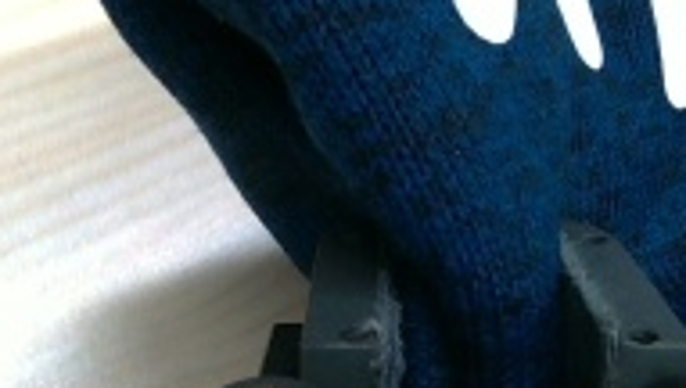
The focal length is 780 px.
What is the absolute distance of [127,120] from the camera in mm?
179

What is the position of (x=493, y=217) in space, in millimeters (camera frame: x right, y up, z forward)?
(17, -3, 86)

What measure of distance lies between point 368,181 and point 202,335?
0.274 ft

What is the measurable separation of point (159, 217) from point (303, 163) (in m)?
0.077

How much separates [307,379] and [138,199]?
0.340 feet

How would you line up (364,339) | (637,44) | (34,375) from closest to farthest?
1. (364,339)
2. (637,44)
3. (34,375)

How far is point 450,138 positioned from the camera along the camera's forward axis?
0.274 ft

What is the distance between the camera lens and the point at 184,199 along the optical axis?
172mm

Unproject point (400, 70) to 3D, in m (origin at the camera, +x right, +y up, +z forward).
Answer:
(0.006, 0.013, 0.082)

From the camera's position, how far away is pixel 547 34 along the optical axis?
97 millimetres

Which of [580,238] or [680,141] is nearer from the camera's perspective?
[580,238]

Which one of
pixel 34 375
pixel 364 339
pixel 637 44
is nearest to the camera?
pixel 364 339

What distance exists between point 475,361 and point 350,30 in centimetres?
3.9

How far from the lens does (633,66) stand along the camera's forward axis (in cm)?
11.3

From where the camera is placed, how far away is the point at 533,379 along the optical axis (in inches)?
3.44

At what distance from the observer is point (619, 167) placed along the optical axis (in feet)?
0.366

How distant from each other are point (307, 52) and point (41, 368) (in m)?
0.094

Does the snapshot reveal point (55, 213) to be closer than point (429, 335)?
No

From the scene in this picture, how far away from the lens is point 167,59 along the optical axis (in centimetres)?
9.7

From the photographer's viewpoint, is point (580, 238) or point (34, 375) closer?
point (580, 238)

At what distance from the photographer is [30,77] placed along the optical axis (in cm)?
17.8

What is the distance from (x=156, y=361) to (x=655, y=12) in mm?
108

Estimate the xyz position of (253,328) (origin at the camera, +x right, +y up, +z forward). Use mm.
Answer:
(-18, -28, 160)
